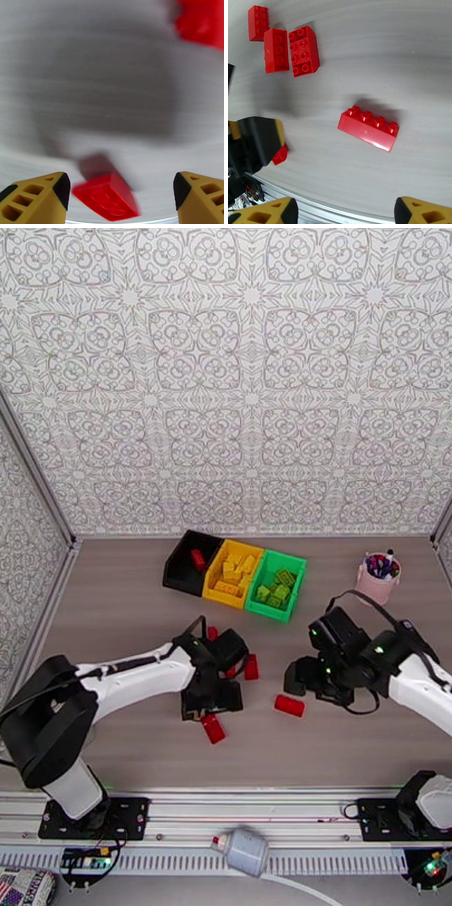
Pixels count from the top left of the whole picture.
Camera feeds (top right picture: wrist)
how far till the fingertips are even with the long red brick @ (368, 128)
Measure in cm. 9.3 cm
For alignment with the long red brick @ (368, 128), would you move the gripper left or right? Right
